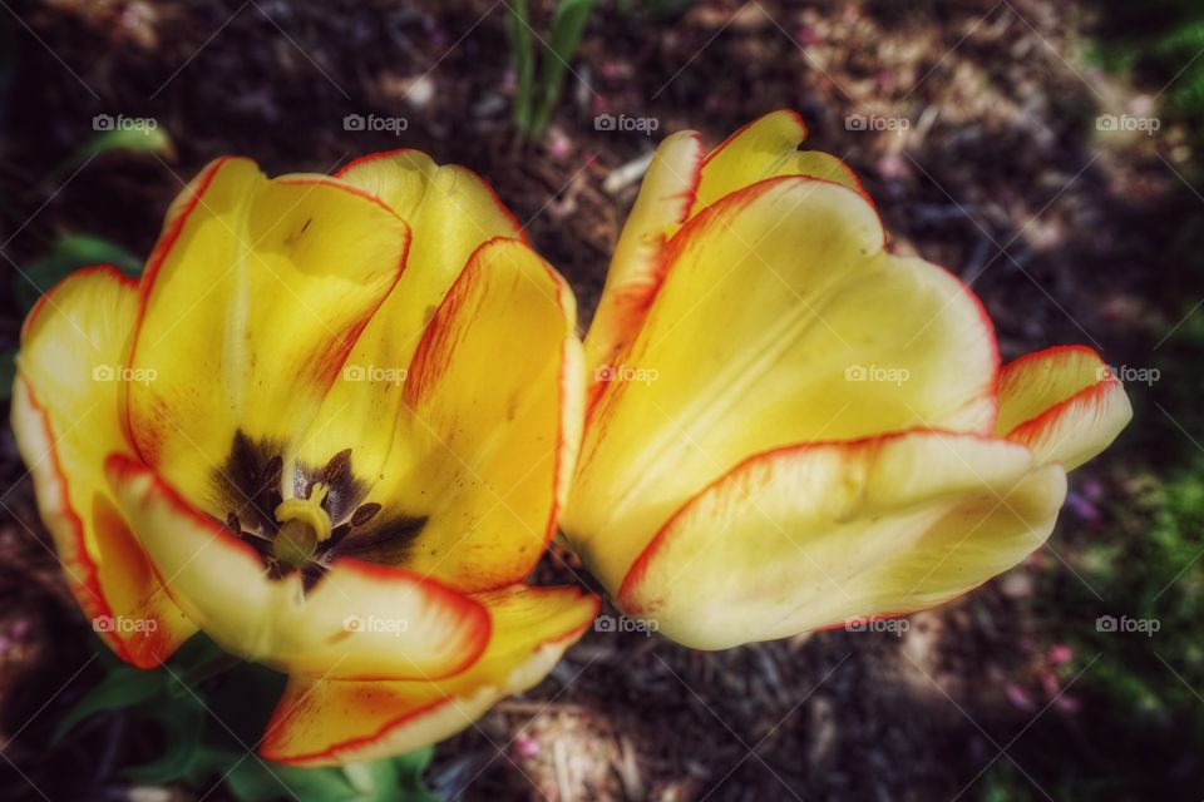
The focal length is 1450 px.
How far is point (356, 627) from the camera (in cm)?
17.9
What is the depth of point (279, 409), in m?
0.22
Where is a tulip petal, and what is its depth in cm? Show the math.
Pixel: (840, 536)
Opposite edges: (618, 597), (1062, 480)
Size in the image = √((1062 − 618)² + (597 − 480)²) = 459 px
True size ≈ 6.1 cm
Distance from the camera = focal length × true size ÷ size in the image = 1450 × 6.1 ÷ 459 = 19.3 cm
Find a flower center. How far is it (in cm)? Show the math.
Pixel: (309, 511)
Opposite edges: (213, 479), (409, 549)
Size in the image = √((409 − 213)² + (549 − 479)²) = 208 px
True size ≈ 3.3 cm
Distance from the camera = focal length × true size ÷ size in the image = 1450 × 3.3 ÷ 208 = 23.0 cm
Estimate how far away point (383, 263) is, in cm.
20.9
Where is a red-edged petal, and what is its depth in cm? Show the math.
Pixel: (287, 613)
Opposite edges: (114, 493), (472, 662)
Size in the image = √((472 − 114)² + (662 − 493)²) = 396 px
True size ≈ 4.9 cm
Distance from the camera = focal length × true size ÷ size in the image = 1450 × 4.9 ÷ 396 = 17.9 cm
